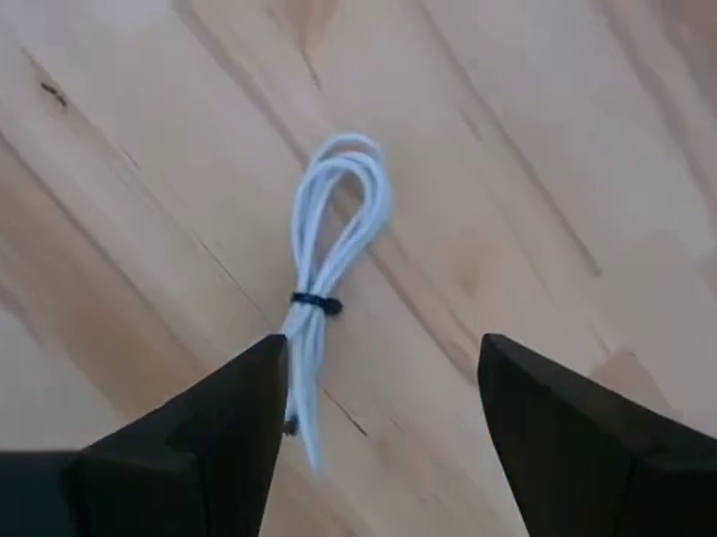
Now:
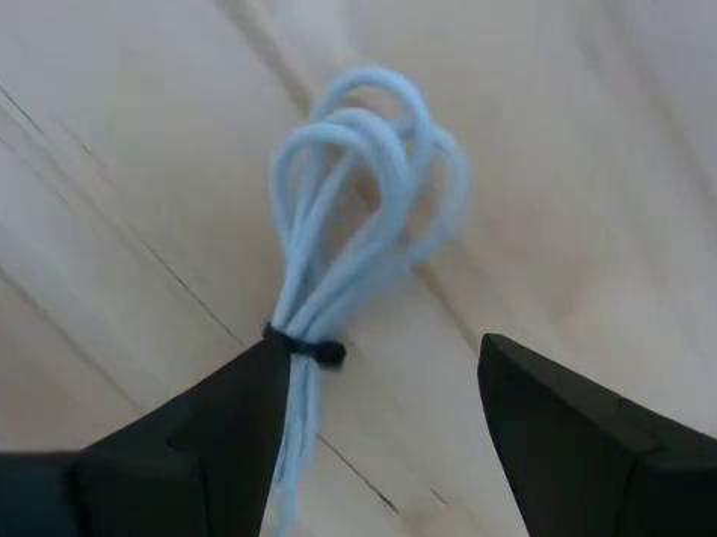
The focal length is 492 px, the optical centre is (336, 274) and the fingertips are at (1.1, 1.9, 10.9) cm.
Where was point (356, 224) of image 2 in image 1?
[337, 226]
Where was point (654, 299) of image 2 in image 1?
[531, 279]
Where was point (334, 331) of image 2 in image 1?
[330, 293]
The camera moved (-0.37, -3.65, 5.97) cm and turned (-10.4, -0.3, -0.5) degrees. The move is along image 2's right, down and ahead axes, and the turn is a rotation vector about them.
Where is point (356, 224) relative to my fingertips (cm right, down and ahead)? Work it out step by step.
Same point in image 1: (337, 226)
Lens distortion: small
With the camera's turn undone = (337, 226) rotated by (10.4, 0.3, 0.5) degrees = (340, 133)
Disparity in y = 133 - 224 = -91 px
Pixels from centre = 133 - 274 = -141 px
Depth = (focal length × move down - pixels from centre × move ahead) / disparity = (492 × (-3.65) - (-141) × 5.97) / (-91) = (-1795.8 - (-841.77)) / (-91) = -954.03 / (-91) = 10.5 cm
Right of the camera = (x - centre x) × depth / focal length = (356 - 336) × 10.5 / 492 = 0.4 cm
Down from the camera = (y - centre y) × depth / focal length = (224 - 274) × 10.5 / 492 = -1.1 cm
Offset = (right, down, depth) - fingertips = (0.4, -1.1, 10.5) - (1.1, 1.9, 10.9) = (-0.7, -3.0, -0.4) cm
Between the fingers? no
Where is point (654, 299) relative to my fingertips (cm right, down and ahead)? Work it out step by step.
Same point in image 1: (531, 279)
Lens distortion: small
With the camera's turn undone = (531, 279) rotated by (10.4, 0.3, 0.5) degrees = (537, 191)
Disparity in x = 537 - 654 = -117 px
Pixels from centre = 537 - 336 = 201 px
Depth = (focal length × move right - pixels from centre × move ahead) / disparity = (492 × (-0.37) - 201 × 5.97) / (-117) = (-182.04 - 1199.97) / (-117) = -1382.01 / (-117) = 11.8 cm
Right of the camera = (x - centre x) × depth / focal length = (654 - 336) × 11.8 / 492 = 7.6 cm
Down from the camera = (y - centre y) × depth / focal length = (299 - 274) × 11.8 / 492 = 0.6 cm
Offset = (right, down, depth) - fingertips = (7.6, 0.6, 11.8) - (1.1, 1.9, 10.9) = (6.5, -1.3, 0.9) cm
Between the fingers? no
